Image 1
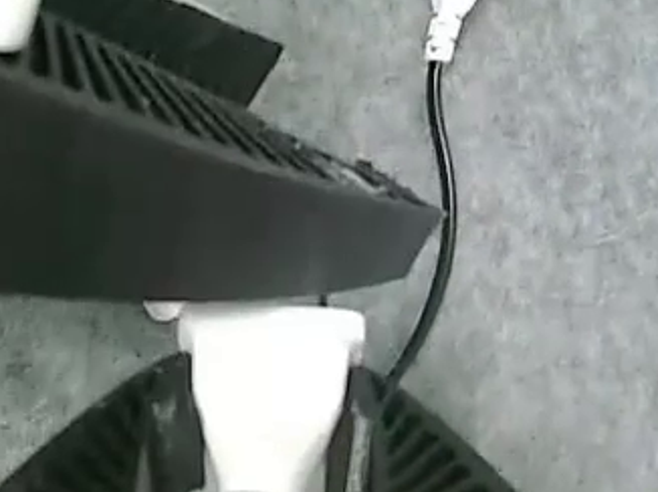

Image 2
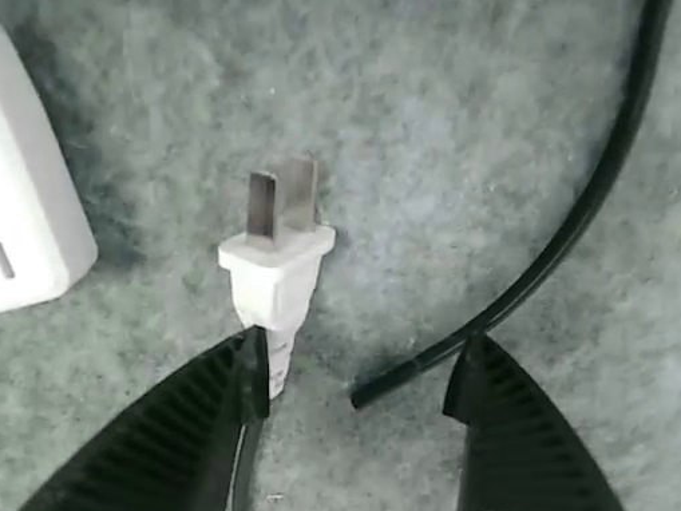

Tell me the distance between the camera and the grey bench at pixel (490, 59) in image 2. 4.6 in
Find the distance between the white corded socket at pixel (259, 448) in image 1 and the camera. 4.8 in
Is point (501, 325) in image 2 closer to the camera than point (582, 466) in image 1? yes
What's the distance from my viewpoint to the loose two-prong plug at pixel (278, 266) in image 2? 4.6 in
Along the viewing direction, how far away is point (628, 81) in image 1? 12.4 in
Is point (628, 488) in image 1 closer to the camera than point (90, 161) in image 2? no
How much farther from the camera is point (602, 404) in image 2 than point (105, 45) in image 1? 2.1 in
